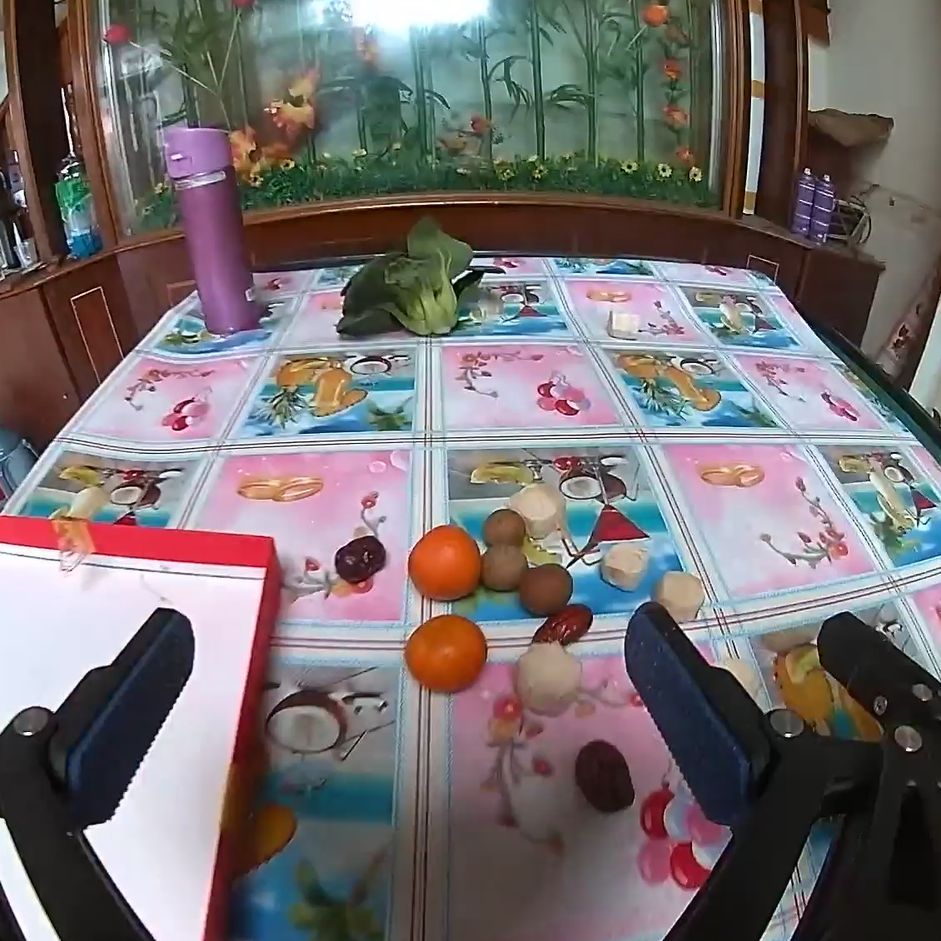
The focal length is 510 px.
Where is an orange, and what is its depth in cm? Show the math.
Position in the image: (445, 561)
Opposite edges: (419, 592), (473, 539)
Apparent span = √((473 - 419)² + (592 - 539)²) = 76 px
Real span ≈ 3.4 cm
Distance = focal length · real span / apparent span = 510 · 3.4 / 76 = 22.8 cm
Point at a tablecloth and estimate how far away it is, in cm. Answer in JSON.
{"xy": [730, 503], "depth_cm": 26.7}
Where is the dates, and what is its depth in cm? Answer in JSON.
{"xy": [605, 775], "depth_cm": 15.9}
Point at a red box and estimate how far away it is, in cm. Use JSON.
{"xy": [29, 676], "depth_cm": 18.5}
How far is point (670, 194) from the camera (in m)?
1.161
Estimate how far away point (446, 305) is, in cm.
43.2
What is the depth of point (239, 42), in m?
0.916
